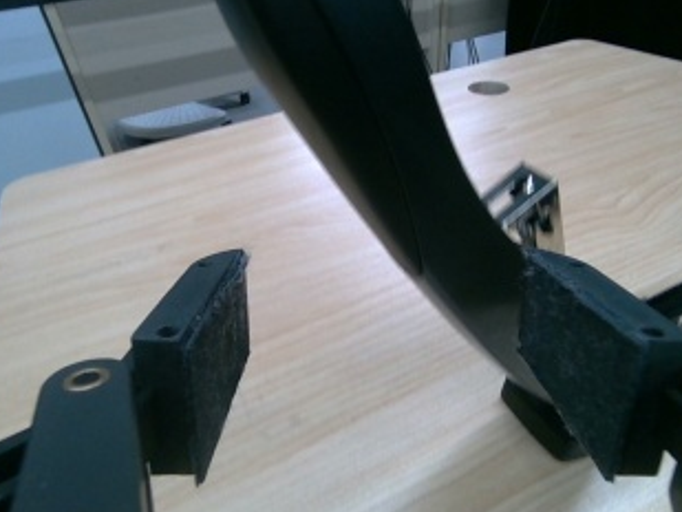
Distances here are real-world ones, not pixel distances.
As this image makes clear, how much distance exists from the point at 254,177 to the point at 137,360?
0.398 meters

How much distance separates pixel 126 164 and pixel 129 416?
1.618 feet

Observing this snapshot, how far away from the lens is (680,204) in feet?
1.210

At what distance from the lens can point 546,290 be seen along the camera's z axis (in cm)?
9.1

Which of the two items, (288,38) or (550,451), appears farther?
(550,451)

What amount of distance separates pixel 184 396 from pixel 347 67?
2.45 inches

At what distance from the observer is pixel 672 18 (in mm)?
1272

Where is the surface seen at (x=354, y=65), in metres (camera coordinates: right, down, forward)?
(0.002, -0.035, 0.087)

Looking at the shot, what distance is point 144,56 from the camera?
1331 millimetres

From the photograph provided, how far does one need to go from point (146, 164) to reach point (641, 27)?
146.0 centimetres

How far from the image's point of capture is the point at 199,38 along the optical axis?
1384mm

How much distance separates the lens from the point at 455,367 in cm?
26.5

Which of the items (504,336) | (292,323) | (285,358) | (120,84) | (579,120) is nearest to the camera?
(504,336)

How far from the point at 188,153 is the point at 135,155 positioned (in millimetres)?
60

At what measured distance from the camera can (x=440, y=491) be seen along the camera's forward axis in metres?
0.212

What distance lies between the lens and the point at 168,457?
0.239 ft

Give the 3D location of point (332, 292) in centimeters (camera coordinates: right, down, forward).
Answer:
(-0.6, 2.4, 31.9)

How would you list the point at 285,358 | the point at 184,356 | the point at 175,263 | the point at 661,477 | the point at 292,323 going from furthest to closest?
the point at 175,263
the point at 292,323
the point at 285,358
the point at 661,477
the point at 184,356

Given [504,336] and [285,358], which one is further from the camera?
[285,358]

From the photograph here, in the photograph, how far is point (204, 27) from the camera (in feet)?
4.505

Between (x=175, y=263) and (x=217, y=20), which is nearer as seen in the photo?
(x=175, y=263)

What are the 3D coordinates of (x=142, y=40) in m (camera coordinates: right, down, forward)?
(-0.549, -0.595, 1.308)
